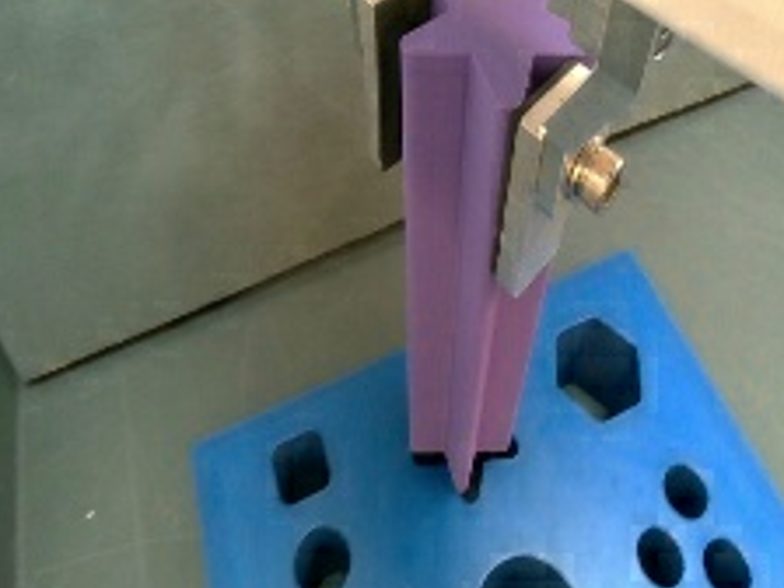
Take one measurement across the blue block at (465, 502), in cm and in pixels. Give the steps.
Physical span ≈ 24.2 cm
Endpoints: (201, 502), (778, 502)
Span in pixels = 778 - 201 = 577 px
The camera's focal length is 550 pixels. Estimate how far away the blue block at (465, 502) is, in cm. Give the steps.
Depth = focal length × physical span / span in pixels = 550 × 24.2 / 577 = 23.1 cm
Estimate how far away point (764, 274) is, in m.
0.348
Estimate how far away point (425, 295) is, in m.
0.165
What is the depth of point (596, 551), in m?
0.220
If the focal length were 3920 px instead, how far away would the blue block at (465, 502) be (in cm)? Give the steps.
Depth = focal length × physical span / span in pixels = 3920 × 24.2 / 577 = 164.4 cm
